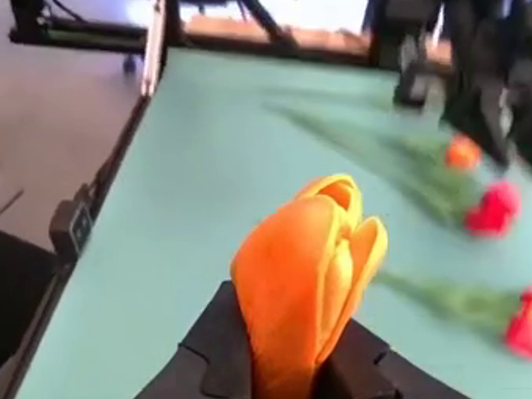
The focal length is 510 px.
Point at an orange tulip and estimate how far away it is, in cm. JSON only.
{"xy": [308, 314], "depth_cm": 7.8}
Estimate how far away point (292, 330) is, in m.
0.079
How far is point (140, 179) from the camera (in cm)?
65.7
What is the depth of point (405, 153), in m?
0.723
